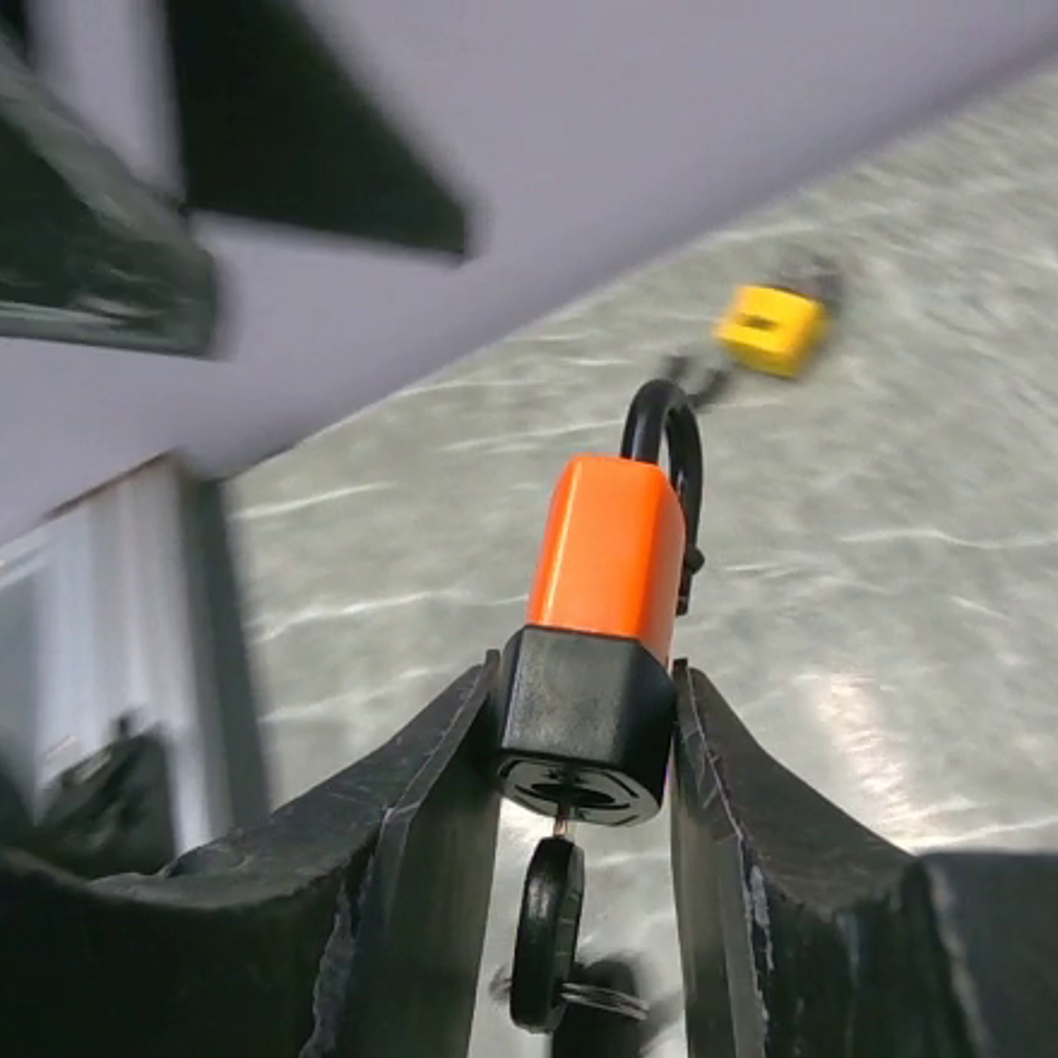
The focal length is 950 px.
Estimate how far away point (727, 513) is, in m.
0.473
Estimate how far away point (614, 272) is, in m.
0.606
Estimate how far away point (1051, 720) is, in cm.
38.1
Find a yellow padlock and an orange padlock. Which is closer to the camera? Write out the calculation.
Yellow padlock: at (770, 323), depth ≈ 49.1 cm
Orange padlock: at (607, 578), depth ≈ 12.0 cm
Compare the depths: 12.0 < 49.1
Answer: orange padlock
